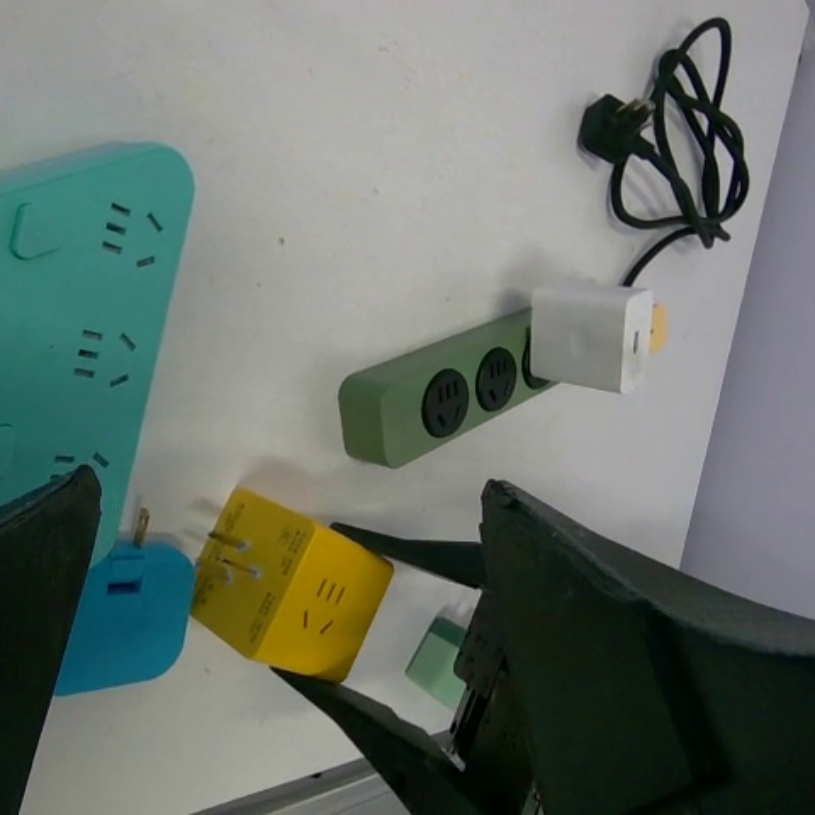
Prompt: After a vertical flip (top swapped with bottom), which half of the image would the white adapter be in, right or left?
Response: right

Prompt: Imagine wiping the image blank with a sideways stroke beginning at the right border. Does the white adapter vanish ahead of the centre point?
Response: yes

